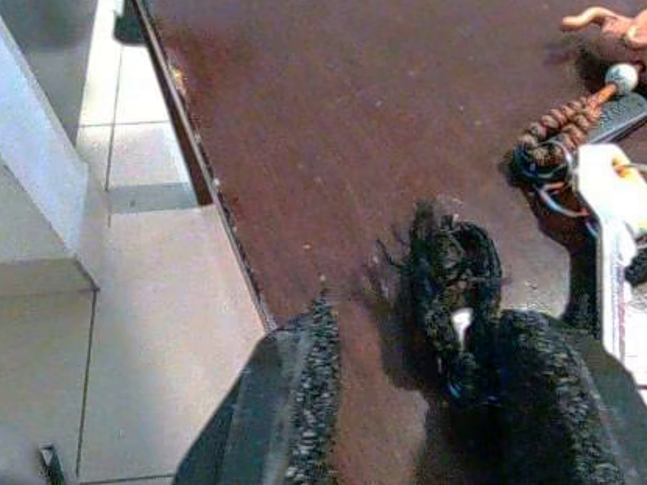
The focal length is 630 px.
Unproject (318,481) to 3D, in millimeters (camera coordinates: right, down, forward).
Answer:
(0, 28, 75)

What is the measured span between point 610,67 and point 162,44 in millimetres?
115

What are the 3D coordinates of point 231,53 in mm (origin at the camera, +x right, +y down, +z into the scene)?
(-24, -49, 167)

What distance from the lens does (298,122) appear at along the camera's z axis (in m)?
0.152

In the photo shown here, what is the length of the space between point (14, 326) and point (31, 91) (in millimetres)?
319

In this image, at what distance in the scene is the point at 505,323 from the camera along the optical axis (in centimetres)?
10.0

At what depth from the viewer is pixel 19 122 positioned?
0.728 meters

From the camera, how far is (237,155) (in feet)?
0.481

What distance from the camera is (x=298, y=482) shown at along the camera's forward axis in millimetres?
71

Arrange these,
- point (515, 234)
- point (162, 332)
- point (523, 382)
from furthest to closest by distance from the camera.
point (162, 332), point (515, 234), point (523, 382)

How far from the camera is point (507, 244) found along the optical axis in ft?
0.418

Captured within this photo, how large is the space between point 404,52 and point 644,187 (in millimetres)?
70

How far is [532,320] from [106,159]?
1056mm

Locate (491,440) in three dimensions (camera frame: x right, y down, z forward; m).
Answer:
(0.029, 0.034, 0.104)

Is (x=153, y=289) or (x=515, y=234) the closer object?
(x=515, y=234)

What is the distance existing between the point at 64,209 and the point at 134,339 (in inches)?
7.64

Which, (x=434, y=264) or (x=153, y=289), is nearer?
(x=434, y=264)

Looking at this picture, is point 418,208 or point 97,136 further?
point 97,136

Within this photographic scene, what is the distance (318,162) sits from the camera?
14.4 centimetres

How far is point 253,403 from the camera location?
0.265 ft

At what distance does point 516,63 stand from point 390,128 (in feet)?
0.131

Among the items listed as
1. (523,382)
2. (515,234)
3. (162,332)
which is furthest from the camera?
(162,332)

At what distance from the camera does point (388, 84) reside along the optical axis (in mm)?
158
